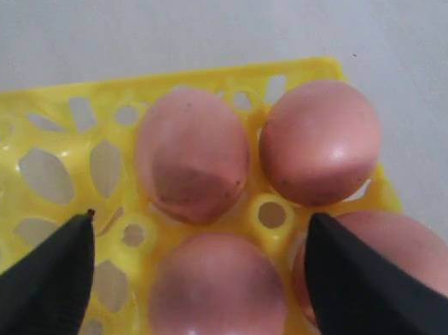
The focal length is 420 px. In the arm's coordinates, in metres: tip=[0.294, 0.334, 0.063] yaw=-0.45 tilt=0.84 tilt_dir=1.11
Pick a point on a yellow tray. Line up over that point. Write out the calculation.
Yellow tray: pixel (35, 115)
Spot straight below the gripper: (202, 245)
Offset right in the picture ≈ -0.073 m
Offset up in the picture ≈ 0.064 m
Picture right, in the arm's axes = (cos(yaw), sin(yaw)) = (cos(-0.45), sin(-0.45)) = (0.900, -0.435)
Picture up, in the arm's axes = (-sin(yaw), cos(yaw)) = (0.435, 0.900)
Move = offset right × picture right + offset up × picture up = -0.073 × (0.900, -0.435) + 0.064 × (0.435, 0.900) = (-0.038, 0.089) m
Goal = tip + move = (0.294, 0.334) + (-0.038, 0.089) = (0.256, 0.423) m
Length of the move = √((-0.038)² + 0.089²) = 0.097 m
Lined up before moving (within 0.02 m)? 0.097 ≥ 0.02, so no
